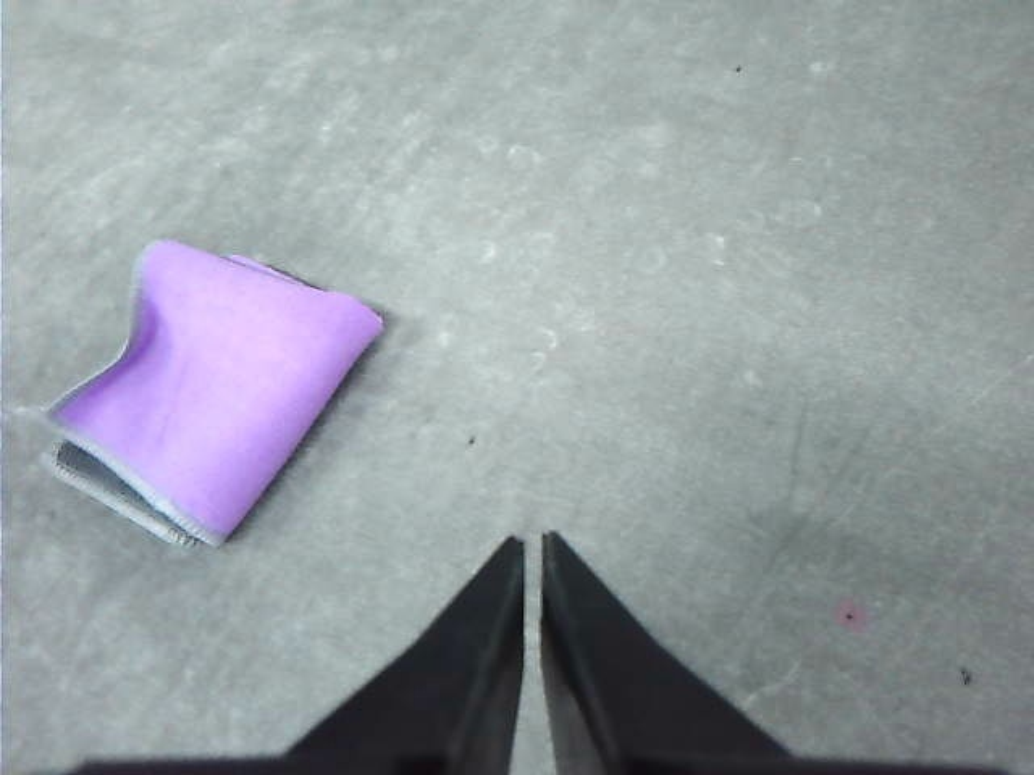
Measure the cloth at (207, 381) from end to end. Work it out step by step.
Real span ≈ 13.3 cm
Opposite edges: (126, 516), (275, 271)
Span in the image = √((275 − 126)² + (516 − 271)²) = 287 px
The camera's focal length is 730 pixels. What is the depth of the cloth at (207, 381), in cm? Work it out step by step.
Distance from the camera = focal length × real span / span in the image = 730 × 13.3 / 287 = 33.8 cm
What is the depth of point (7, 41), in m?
0.579
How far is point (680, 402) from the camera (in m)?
0.301
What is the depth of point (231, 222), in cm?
41.6
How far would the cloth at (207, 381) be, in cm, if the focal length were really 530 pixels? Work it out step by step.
Distance from the camera = focal length × real span / span in the image = 530 × 13.3 / 287 = 24.6 cm
